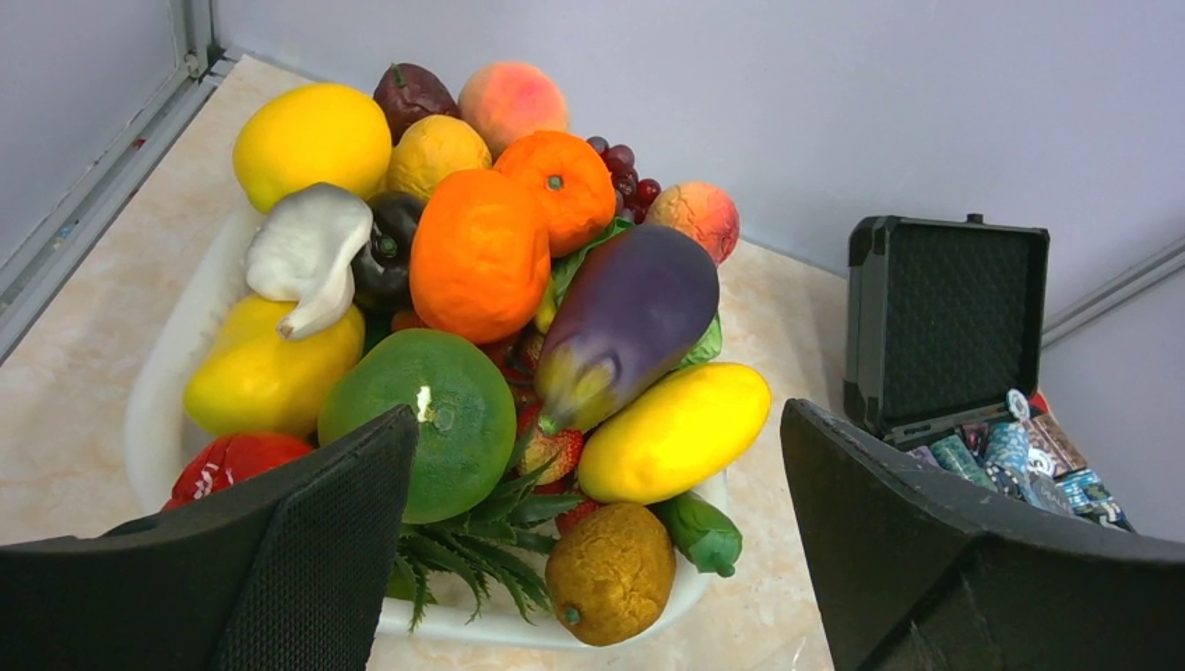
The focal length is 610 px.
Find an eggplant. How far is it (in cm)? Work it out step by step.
Location: (639, 304)
Opposite edges: (569, 286), (659, 376)
Size in the image = sqrt((659 - 569)^2 + (376 - 286)^2) = 127 px
True size: about 6.2 cm
Distance = focal length * true size / size in the image = 610 * 6.2 / 127 = 29.8 cm
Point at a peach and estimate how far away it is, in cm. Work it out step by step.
Location: (693, 206)
Opposite edges: (661, 193), (738, 238)
Size in the image = sqrt((738 - 661)^2 + (238 - 193)^2) = 89 px
True size: about 6.1 cm
Distance = focal length * true size / size in the image = 610 * 6.1 / 89 = 41.8 cm
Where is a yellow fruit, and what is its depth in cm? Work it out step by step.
Location: (315, 139)
Opposite edges: (231, 156), (389, 133)
Size in the image = sqrt((389 - 231)^2 + (156 - 133)^2) = 160 px
True size: about 7.7 cm
Distance = focal length * true size / size in the image = 610 * 7.7 / 160 = 29.4 cm
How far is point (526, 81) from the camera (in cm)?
39.4
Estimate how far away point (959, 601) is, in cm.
7.5
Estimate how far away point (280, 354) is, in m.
0.243
